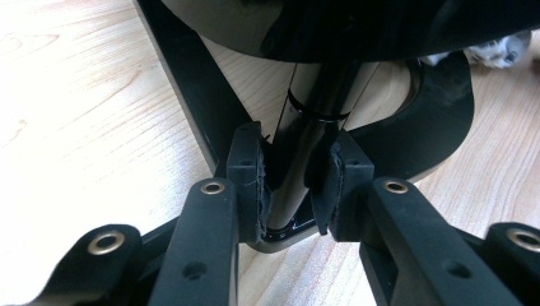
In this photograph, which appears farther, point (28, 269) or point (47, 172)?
point (47, 172)

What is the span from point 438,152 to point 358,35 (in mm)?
144

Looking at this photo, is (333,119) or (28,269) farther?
(28,269)

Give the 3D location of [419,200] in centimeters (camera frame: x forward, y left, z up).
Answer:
(6.9, -3.8, -1.2)

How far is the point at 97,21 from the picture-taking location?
0.199 meters

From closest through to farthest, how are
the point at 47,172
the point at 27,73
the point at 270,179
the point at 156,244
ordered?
the point at 156,244 → the point at 270,179 → the point at 47,172 → the point at 27,73

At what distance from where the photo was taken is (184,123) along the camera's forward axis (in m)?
0.157

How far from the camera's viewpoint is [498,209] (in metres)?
0.155

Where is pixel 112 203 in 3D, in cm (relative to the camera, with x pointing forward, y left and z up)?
(12.2, 7.0, -2.2)

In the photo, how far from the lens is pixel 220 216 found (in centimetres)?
6.5

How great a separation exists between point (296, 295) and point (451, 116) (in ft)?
0.512

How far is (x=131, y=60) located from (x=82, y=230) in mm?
114

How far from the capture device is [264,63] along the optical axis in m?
0.203

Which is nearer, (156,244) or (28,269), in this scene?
(156,244)

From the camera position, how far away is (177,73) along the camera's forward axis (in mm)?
164

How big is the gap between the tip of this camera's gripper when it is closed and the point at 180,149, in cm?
6.6

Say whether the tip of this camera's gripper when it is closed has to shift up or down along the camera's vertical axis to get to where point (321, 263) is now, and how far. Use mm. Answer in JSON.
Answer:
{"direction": "down", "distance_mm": 46}

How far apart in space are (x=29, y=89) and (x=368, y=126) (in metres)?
0.193

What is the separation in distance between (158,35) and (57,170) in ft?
0.344

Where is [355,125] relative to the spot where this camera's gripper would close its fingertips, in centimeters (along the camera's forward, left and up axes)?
(6.6, -4.5, 2.0)

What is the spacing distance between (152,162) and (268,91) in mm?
87

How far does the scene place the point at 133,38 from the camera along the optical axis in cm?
19.3

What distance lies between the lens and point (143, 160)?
137 mm

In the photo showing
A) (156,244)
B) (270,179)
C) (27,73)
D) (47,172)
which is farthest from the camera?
(27,73)

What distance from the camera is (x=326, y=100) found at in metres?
0.074

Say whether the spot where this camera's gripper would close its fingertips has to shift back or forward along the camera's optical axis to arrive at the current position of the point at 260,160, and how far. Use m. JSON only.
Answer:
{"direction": "back", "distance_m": 0.022}

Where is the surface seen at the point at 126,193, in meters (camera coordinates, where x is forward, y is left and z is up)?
(0.126, 0.065, -0.018)
